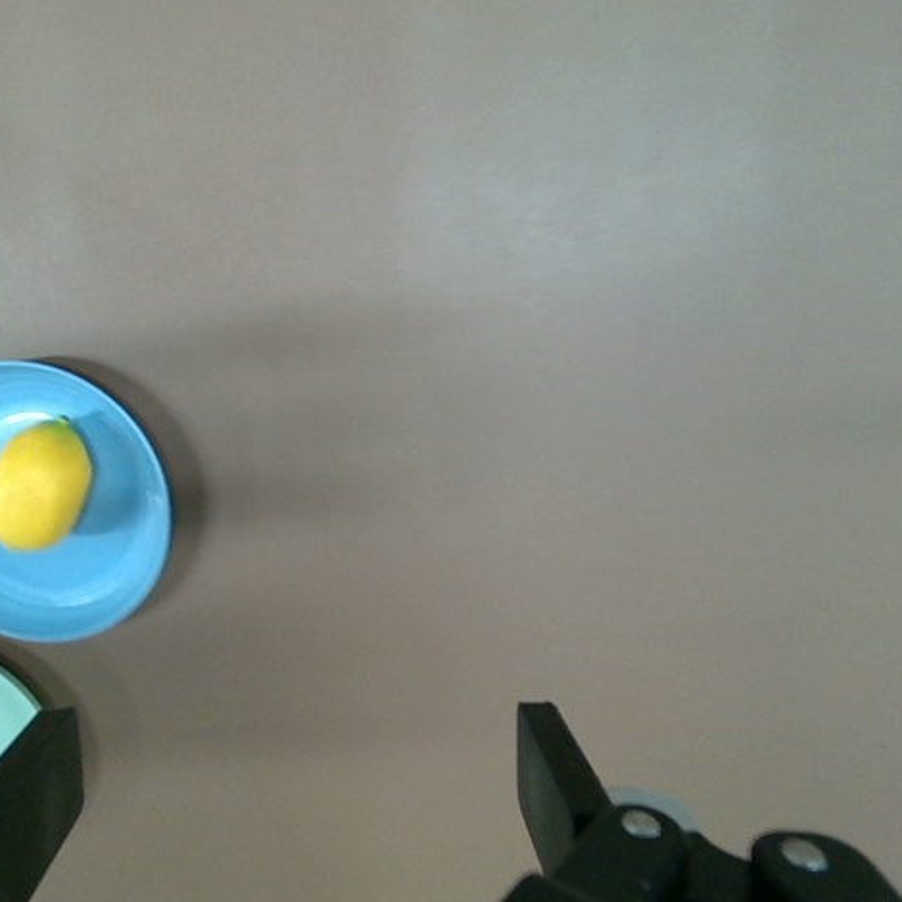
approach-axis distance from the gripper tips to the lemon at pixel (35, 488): 29.8 cm.
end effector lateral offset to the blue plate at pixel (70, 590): Left by 18.8 cm.
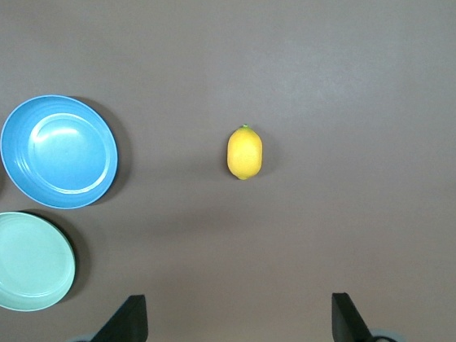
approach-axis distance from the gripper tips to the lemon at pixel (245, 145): 36.4 cm.
